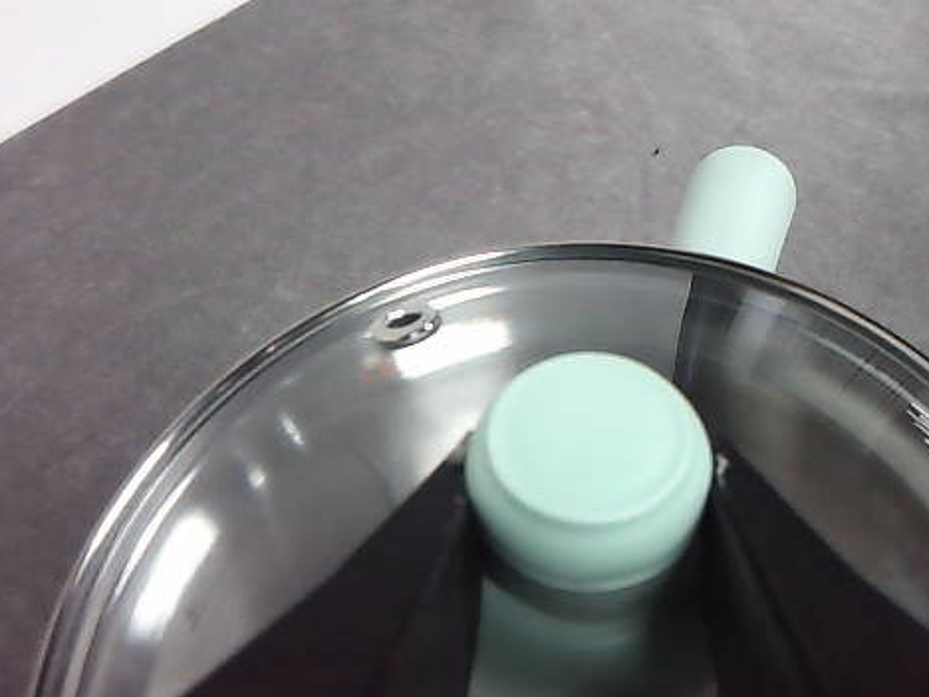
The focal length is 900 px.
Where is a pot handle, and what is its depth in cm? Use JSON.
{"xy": [741, 193], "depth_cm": 24.6}
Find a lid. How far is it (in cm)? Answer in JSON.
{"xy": [290, 461], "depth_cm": 17.7}
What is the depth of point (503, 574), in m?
0.11
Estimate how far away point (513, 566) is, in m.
0.11
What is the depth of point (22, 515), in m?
0.31
